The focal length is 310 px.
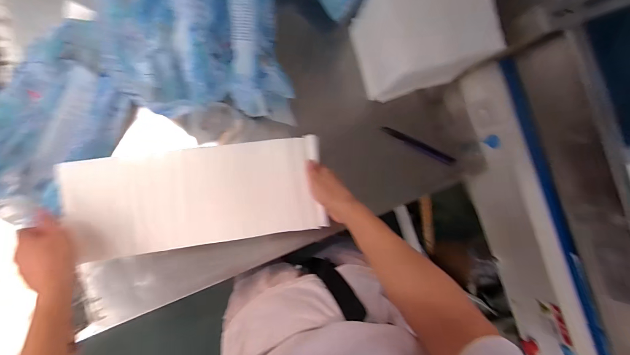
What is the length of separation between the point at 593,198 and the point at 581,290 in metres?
0.231

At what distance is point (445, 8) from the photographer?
0.460 metres

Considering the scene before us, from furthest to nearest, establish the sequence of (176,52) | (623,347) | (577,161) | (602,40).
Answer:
(602,40)
(623,347)
(577,161)
(176,52)

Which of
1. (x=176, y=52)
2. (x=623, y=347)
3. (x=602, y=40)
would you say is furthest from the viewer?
(x=602, y=40)

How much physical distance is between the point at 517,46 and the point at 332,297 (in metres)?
0.481

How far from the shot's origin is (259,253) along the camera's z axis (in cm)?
57.6

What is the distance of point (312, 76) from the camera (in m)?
0.657

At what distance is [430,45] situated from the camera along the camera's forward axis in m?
0.491

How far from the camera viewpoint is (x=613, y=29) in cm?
72.9

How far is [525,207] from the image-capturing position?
1.996ft

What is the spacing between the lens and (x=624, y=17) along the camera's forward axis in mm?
708

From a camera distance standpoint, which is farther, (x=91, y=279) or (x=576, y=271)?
(x=576, y=271)

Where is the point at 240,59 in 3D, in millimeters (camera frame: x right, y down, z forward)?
(-114, -180, 477)

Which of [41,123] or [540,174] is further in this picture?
[540,174]

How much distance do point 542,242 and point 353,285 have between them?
1.359ft

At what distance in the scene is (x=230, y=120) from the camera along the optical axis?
582 millimetres

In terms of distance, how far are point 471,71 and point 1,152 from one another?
31.94 inches

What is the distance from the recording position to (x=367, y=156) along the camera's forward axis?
60.5 cm

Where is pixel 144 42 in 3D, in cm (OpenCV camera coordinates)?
(-28.9, -22.9, 53.3)

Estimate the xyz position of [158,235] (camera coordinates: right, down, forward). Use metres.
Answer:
(-0.239, 0.089, 0.481)

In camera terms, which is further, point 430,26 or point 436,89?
point 436,89

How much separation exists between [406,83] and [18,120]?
2.121 ft

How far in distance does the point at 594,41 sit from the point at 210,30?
92.7 centimetres
